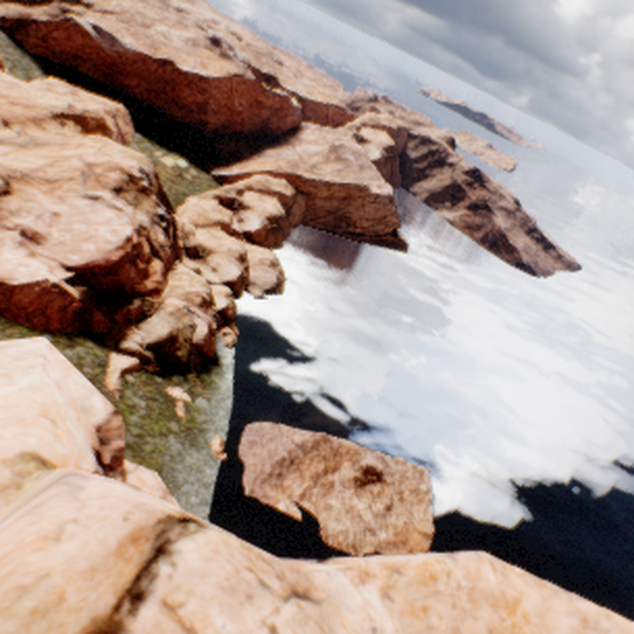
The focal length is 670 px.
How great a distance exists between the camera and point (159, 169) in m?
70.2

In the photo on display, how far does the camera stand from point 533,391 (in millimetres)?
68534

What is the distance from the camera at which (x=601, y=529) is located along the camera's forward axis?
5208 centimetres

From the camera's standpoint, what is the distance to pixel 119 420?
15.8 meters

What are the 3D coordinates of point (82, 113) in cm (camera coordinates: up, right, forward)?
(1814, -2056, 6012)

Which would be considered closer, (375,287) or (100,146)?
(100,146)

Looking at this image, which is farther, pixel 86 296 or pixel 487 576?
pixel 86 296

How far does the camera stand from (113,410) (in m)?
15.9

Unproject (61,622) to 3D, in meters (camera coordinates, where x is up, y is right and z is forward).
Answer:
(-3.30, -2.73, 7.61)

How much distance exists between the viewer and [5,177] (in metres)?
44.9

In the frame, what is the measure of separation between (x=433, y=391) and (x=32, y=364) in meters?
48.6

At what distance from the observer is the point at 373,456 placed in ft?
147

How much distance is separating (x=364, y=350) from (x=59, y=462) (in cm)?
4954

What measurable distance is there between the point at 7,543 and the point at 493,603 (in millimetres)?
8399

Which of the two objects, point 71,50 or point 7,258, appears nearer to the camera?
point 7,258

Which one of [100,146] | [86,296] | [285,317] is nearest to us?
[86,296]

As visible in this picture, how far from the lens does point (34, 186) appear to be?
46.2 meters

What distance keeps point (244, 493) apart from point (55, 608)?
109ft

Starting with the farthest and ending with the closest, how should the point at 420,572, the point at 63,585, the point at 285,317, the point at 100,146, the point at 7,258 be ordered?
the point at 285,317 → the point at 100,146 → the point at 7,258 → the point at 420,572 → the point at 63,585

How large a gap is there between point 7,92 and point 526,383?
5575 centimetres

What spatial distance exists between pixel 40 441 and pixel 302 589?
17.9 ft

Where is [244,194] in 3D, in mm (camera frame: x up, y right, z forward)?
(13275, -7545, 71959)

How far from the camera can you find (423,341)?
6775 centimetres
